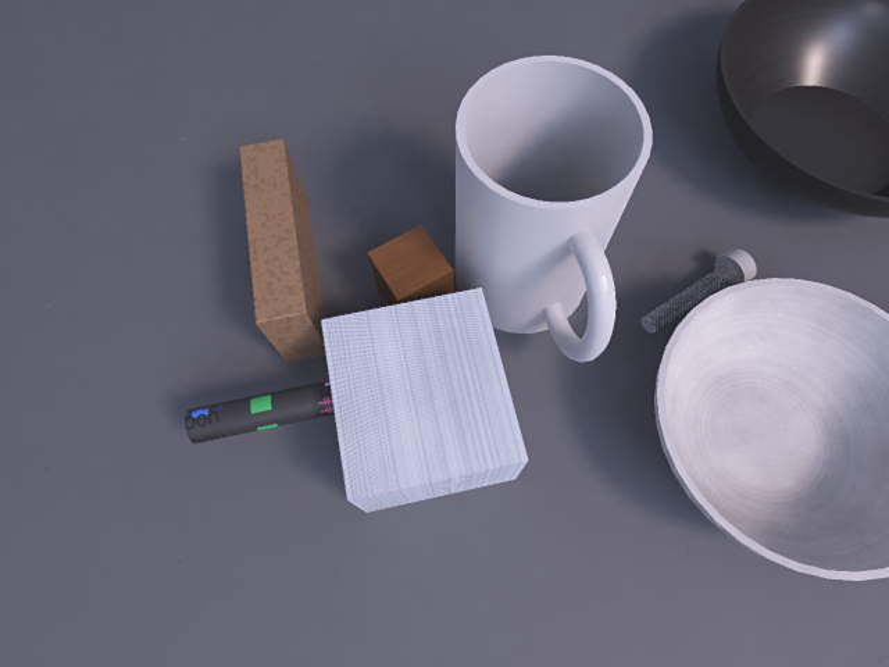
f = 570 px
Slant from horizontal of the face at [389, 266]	0 degrees
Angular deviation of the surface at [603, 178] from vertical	0 degrees
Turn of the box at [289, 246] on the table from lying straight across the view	78 degrees
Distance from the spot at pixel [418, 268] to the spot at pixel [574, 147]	9.0 centimetres
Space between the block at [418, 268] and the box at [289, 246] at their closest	3.0 centimetres
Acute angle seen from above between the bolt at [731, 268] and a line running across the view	33 degrees
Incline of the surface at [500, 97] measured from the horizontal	90 degrees
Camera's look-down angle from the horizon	68 degrees
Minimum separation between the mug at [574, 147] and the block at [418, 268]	0.6 centimetres
